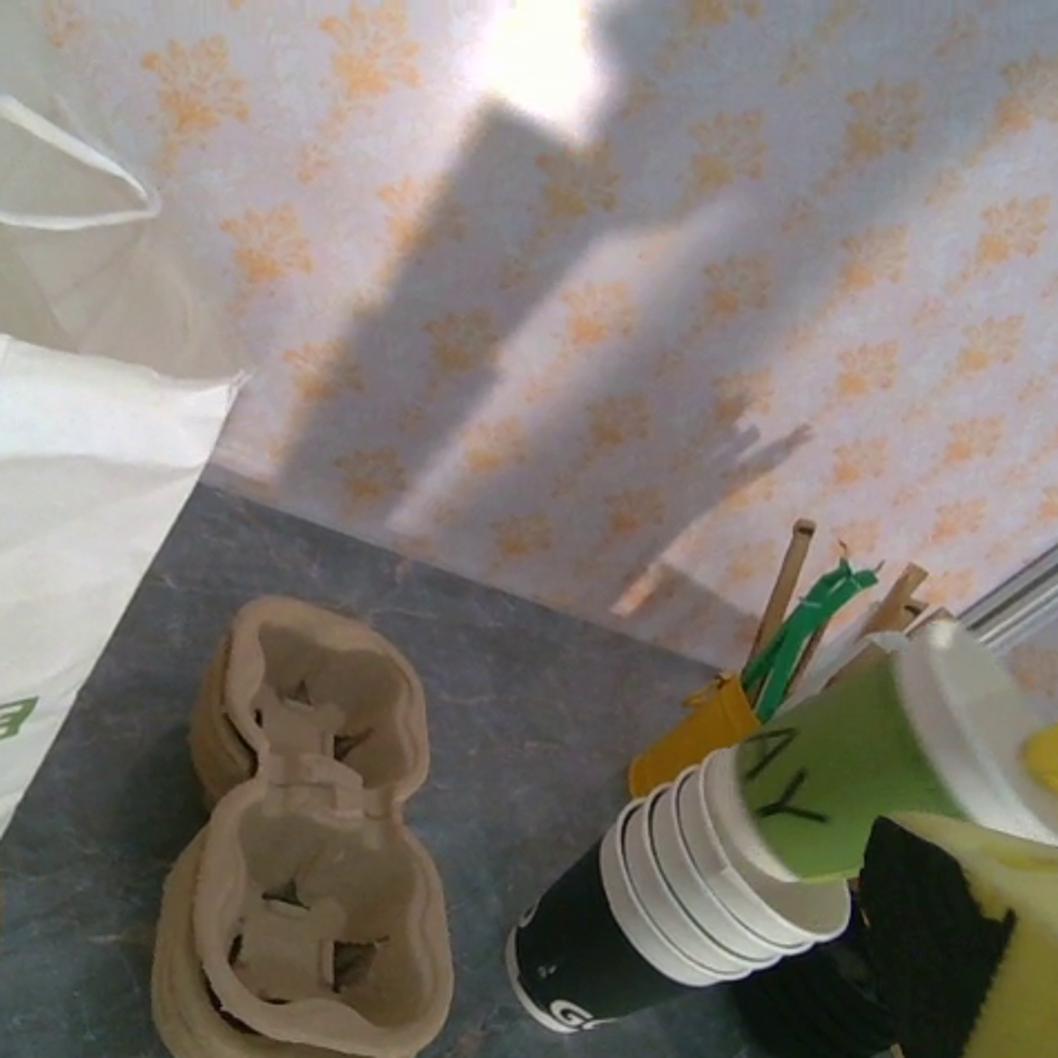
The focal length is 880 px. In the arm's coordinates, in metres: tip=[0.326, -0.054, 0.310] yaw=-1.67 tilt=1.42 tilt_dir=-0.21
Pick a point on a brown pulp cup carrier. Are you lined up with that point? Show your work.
Brown pulp cup carrier: pixel (317, 923)
Going straight down, the gripper lands: below the picture
Error right in the picture ≈ 0.107 m
Error up in the picture ≈ 0.145 m
Picture right, in the arm's axes = (cos(yaw), sin(yaw)) = (cos(-1.67), sin(-1.67)) = (-0.099, -0.995)
Picture up, in the arm's axes = (-sin(yaw), cos(yaw)) = (0.995, -0.099)
Move = error right * picture right + error up * picture up = 0.107 * (-0.099, -0.995) + 0.145 * (0.995, -0.099) = (0.134, -0.121) m
New position = tip + move = (0.326, -0.054) + (0.134, -0.121) = (0.460, -0.175) m
Length of the move = sqrt(0.134^2 + (-0.121)^2) = 0.181 m
Lined up (within 0.02 m)? 0.181 >= 0.02, so no
